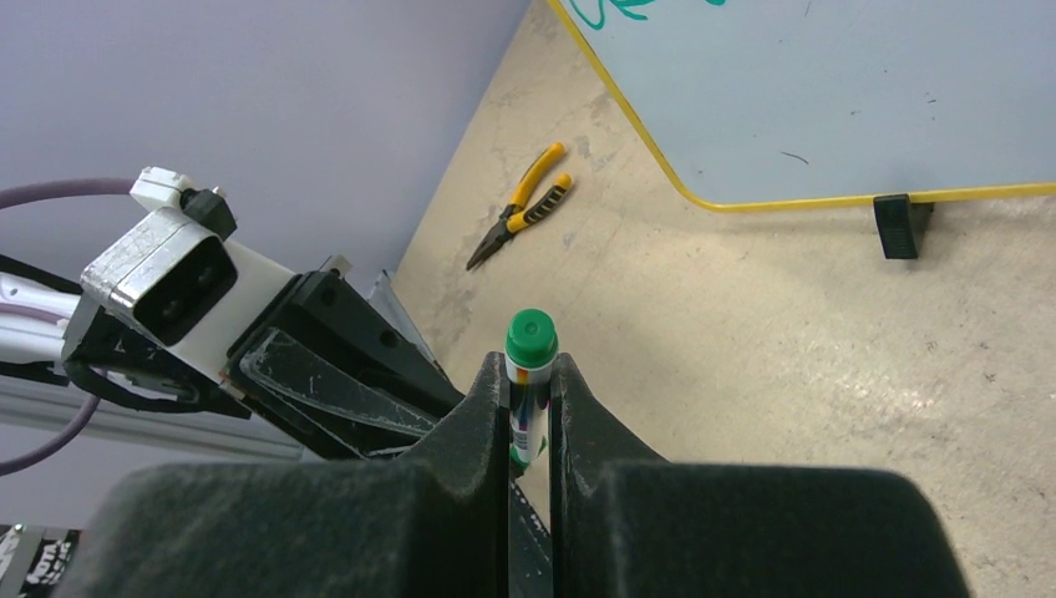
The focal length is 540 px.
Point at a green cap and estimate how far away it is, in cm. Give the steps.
Pixel: (533, 333)
Opposite edges: (531, 309), (531, 368)
Span in pixels = 368 − 309 = 59 px
Real span ≈ 1.3 cm
Depth = focal length × real span / span in pixels = 540 × 1.3 / 59 = 11.9 cm
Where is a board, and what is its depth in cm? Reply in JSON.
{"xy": [805, 102], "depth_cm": 22.8}
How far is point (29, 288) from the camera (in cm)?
39.8
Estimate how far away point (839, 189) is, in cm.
25.4
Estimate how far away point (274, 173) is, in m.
0.665
